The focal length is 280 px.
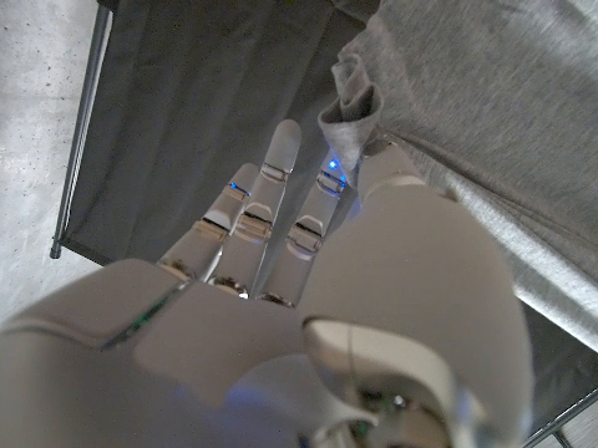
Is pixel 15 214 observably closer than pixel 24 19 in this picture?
No

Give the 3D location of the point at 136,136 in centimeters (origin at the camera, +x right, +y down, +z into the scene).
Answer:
(-35.8, -17.8, 60.8)

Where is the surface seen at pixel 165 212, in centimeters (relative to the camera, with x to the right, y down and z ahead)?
(-32.2, -2.6, 66.1)

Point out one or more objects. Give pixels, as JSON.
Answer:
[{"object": "cloth", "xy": [354, 105]}]

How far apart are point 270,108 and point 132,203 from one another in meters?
0.392

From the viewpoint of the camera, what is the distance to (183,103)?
0.581 meters

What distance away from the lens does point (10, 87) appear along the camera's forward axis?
52.2cm

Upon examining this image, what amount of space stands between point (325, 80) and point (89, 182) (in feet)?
1.909

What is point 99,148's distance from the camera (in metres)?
0.621

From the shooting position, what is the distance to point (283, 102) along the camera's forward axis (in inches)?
22.46

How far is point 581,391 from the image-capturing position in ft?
2.605

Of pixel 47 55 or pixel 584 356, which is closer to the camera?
pixel 47 55

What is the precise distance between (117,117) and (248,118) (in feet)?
0.936

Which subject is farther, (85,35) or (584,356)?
(584,356)

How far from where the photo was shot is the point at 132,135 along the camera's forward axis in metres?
0.607

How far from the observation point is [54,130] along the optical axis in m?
0.652

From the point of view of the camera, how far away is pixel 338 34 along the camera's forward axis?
530mm

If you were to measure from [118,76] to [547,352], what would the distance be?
1238 millimetres
